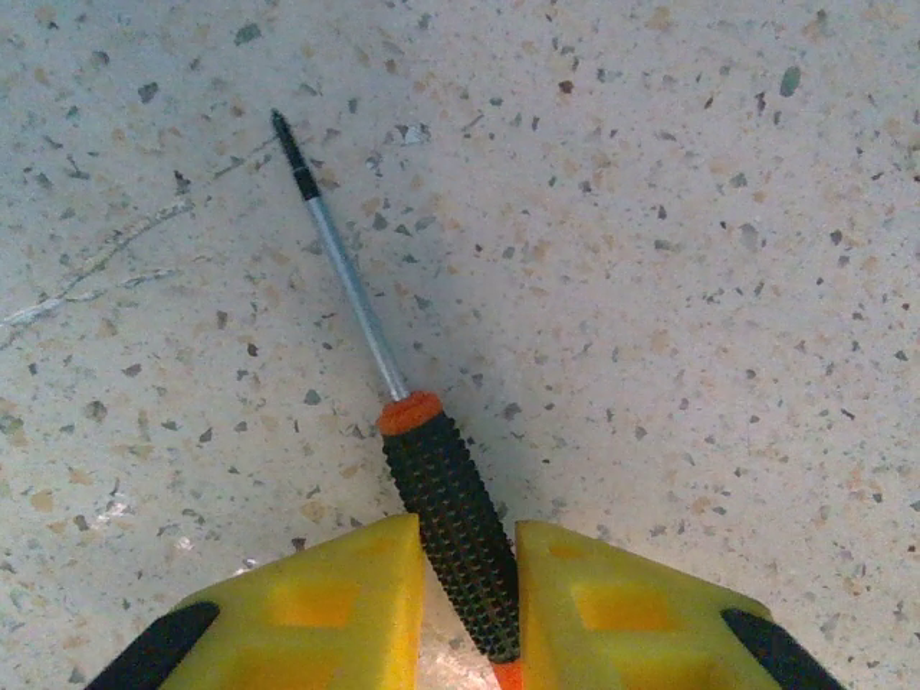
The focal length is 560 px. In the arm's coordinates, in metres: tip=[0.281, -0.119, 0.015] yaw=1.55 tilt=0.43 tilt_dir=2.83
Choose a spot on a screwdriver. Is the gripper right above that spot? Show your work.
Screwdriver: pixel (439, 496)
Where the gripper would land: (467, 549)
Gap right in the picture ~ -0.004 m
Gap up in the picture ~ 0.011 m
Picture right, in the arm's axes = (cos(yaw), sin(yaw)) = (cos(1.55), sin(1.55)) = (0.021, 1.000)
Picture up, in the arm's axes = (-sin(yaw), cos(yaw)) = (-1.000, 0.021)
Move = gap right * picture right + gap up * picture up = -0.004 * (0.021, 1.000) + 0.011 * (-1.000, 0.021) = (-0.011, -0.004) m
New position = tip + move = (0.281, -0.119) + (-0.011, -0.004) = (0.270, -0.123) m
Length of the move = sqrt((-0.011)**2 + (-0.004)**2) = 0.012 m
Lined up (within 0.02 m)? 0.012 < 0.02, so yes
